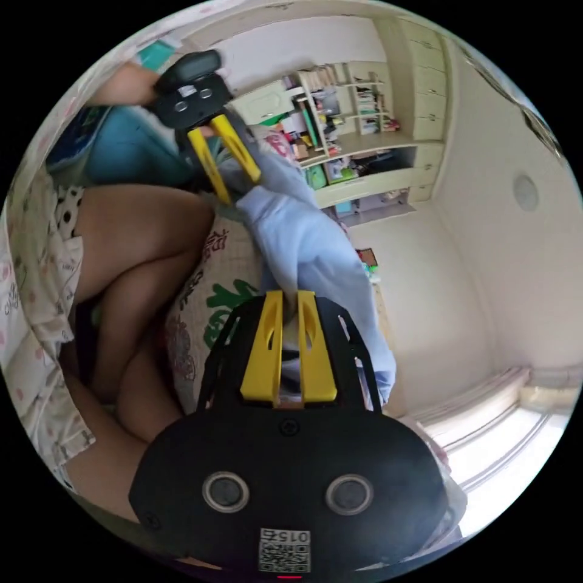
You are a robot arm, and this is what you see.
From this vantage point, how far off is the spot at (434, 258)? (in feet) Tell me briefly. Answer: Roughly 9.0 ft from the viewpoint.
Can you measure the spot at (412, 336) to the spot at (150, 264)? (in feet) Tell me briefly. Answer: Around 11.2 ft.
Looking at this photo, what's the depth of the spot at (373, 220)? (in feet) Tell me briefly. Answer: Close to 10.8 ft.
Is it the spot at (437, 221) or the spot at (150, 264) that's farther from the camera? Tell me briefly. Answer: the spot at (437, 221)
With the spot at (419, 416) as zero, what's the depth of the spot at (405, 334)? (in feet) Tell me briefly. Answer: It's 2.8 ft farther away.
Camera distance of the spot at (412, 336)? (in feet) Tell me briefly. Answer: Its depth is about 8.5 ft.
